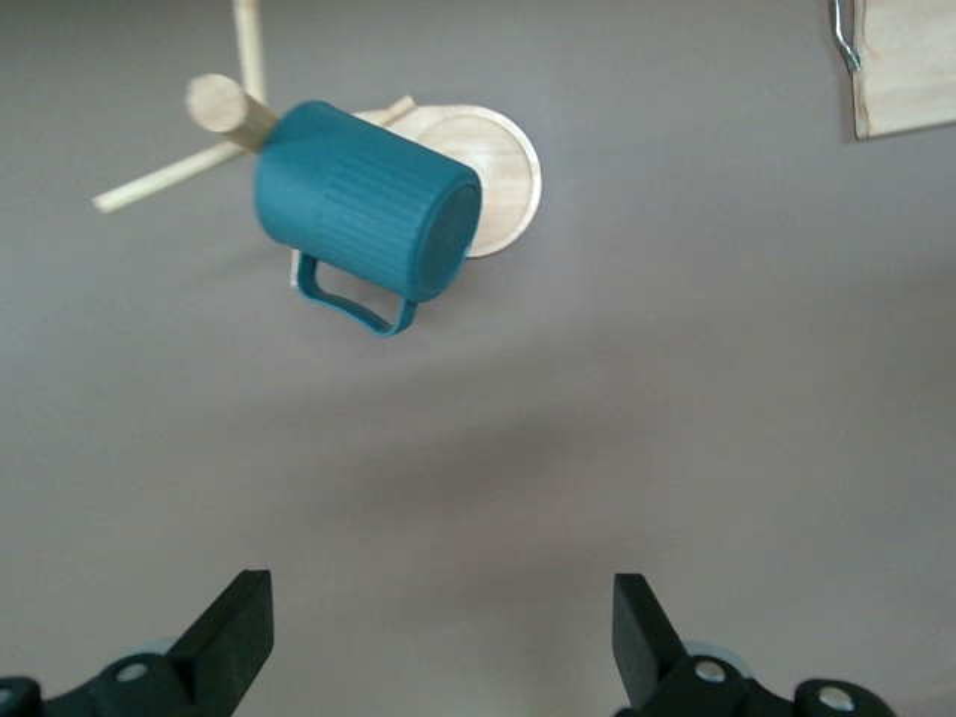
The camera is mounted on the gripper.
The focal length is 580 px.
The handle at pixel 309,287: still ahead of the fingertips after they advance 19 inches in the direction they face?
No

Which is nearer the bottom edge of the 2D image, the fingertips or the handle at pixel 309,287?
The fingertips

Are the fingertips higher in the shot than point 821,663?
Yes

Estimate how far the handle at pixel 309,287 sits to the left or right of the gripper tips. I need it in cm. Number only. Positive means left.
+11.3

